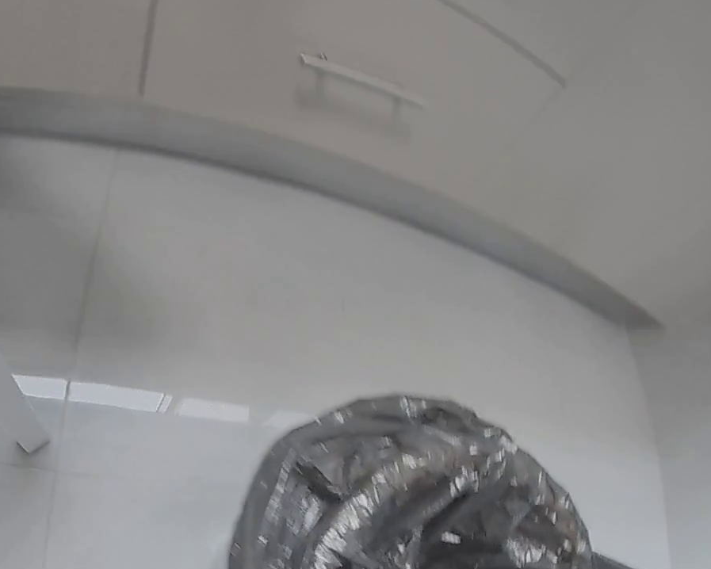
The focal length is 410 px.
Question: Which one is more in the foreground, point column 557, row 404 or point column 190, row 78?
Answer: point column 190, row 78

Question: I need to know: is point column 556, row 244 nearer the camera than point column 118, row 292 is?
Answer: no

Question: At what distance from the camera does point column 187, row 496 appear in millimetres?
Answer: 326 mm

